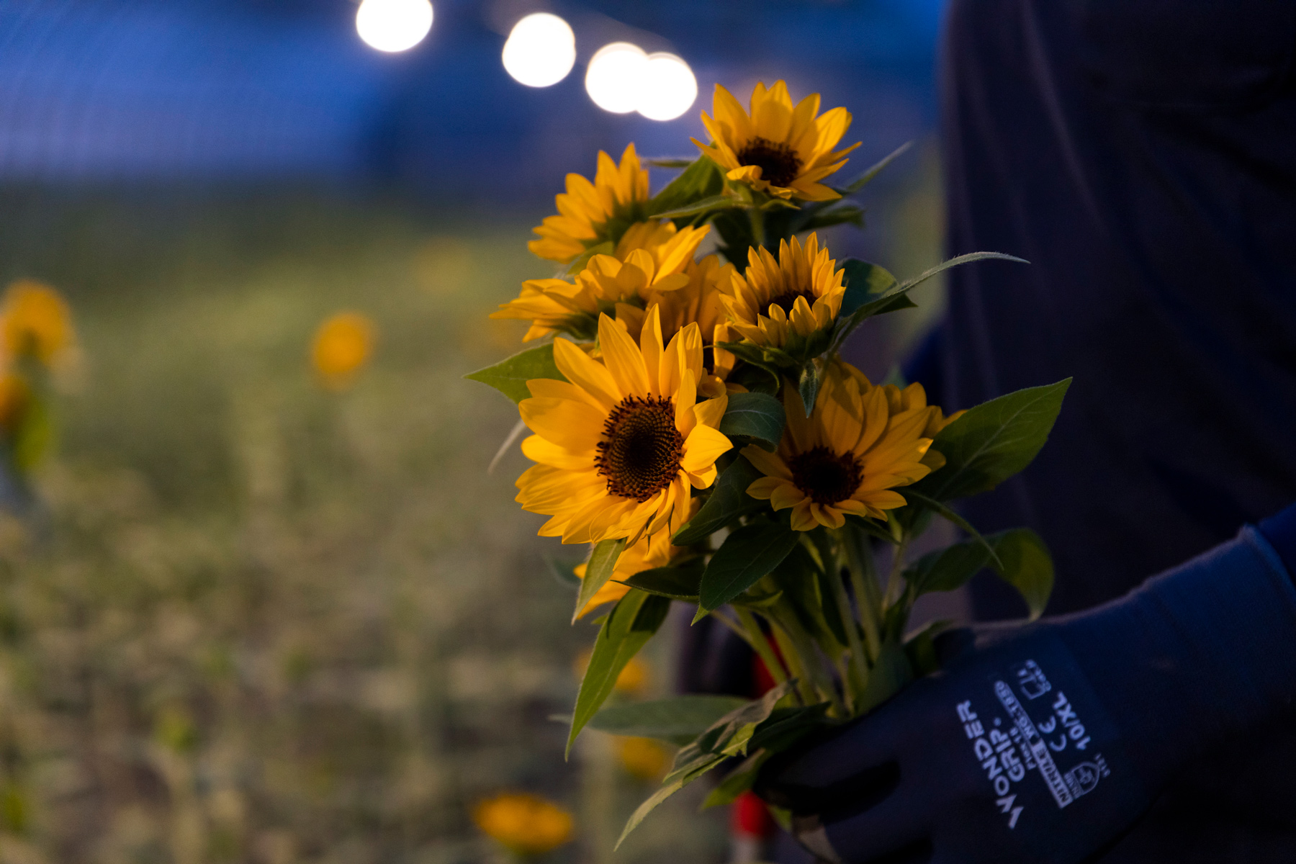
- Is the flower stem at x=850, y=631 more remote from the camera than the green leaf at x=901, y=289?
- yes
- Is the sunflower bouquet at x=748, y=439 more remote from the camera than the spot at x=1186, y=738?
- no
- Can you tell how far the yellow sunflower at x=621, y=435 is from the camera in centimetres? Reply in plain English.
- The yellow sunflower at x=621, y=435 sits 56.1 cm from the camera.
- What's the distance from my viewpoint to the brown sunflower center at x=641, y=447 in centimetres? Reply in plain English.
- By my estimate, the brown sunflower center at x=641, y=447 is 55.3 cm from the camera.
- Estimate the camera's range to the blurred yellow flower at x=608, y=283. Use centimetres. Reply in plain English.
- Measured from the camera, the blurred yellow flower at x=608, y=283 is 57.9 cm away.
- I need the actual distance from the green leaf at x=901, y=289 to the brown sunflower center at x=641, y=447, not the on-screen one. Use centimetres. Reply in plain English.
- Between the green leaf at x=901, y=289 and the brown sunflower center at x=641, y=447, the distance is 14.6 cm.
